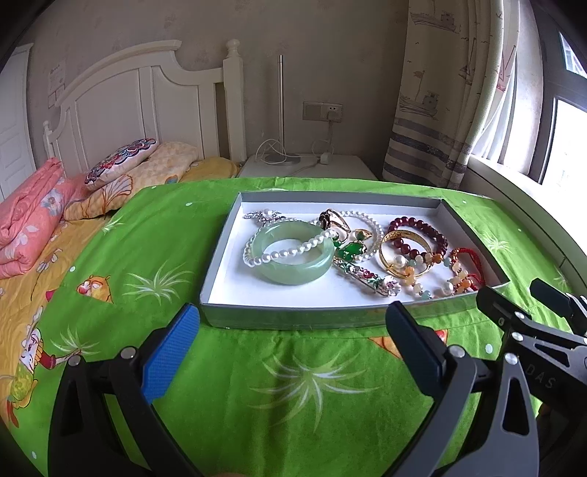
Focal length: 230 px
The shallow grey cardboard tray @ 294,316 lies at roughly 5.8 inches from the camera.
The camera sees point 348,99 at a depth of 33.0 inches.
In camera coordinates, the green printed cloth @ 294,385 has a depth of 5.0 inches.
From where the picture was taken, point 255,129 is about 36.3 inches away.
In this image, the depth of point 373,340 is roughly 6.0 inches.
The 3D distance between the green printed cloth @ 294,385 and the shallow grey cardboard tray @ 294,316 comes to 1.9 inches.
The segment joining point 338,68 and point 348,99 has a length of 6.2 inches.
